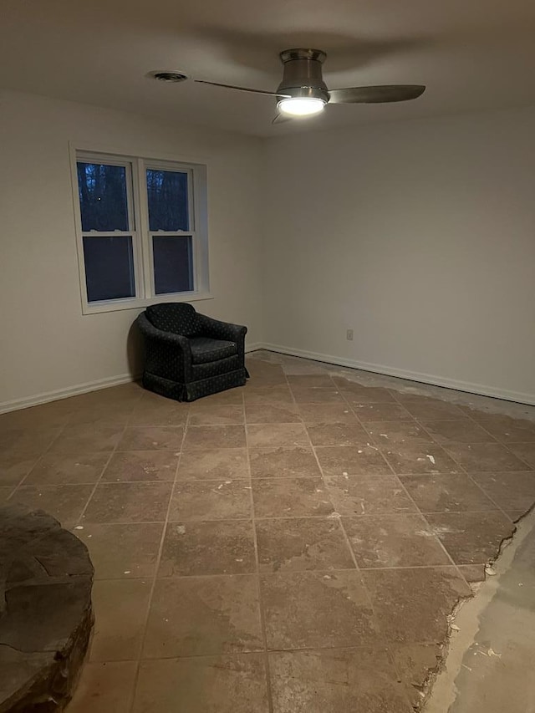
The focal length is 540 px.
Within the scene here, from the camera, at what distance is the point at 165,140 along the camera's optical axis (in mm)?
4961

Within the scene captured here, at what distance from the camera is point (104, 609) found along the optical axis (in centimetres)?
214

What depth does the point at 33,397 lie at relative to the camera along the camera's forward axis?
443cm

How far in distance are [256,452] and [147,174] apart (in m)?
3.04

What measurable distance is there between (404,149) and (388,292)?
4.27ft

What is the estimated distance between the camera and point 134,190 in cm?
494

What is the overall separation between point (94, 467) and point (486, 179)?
148 inches

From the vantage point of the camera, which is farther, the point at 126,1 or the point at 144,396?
the point at 144,396

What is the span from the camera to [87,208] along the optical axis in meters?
4.71

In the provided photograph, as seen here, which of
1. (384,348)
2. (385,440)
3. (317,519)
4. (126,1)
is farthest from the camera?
(384,348)

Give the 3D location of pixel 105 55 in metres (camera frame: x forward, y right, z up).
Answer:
(2.96, -0.90, 1.67)

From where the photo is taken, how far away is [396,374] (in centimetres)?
529

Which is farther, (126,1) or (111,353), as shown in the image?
(111,353)

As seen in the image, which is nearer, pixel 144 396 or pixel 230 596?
pixel 230 596

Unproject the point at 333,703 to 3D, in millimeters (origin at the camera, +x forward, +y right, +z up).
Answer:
(1734, 213, -1124)

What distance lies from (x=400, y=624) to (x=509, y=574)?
627mm

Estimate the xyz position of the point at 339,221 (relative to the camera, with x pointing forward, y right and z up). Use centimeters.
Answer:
(544, 73, 138)

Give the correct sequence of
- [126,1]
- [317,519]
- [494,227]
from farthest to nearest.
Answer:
[494,227] > [317,519] > [126,1]

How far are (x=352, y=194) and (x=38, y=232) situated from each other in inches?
115

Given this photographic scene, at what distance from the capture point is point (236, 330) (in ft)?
16.1

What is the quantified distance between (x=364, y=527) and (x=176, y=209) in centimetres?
393

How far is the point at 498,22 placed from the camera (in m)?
2.44

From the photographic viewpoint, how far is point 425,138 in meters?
4.68
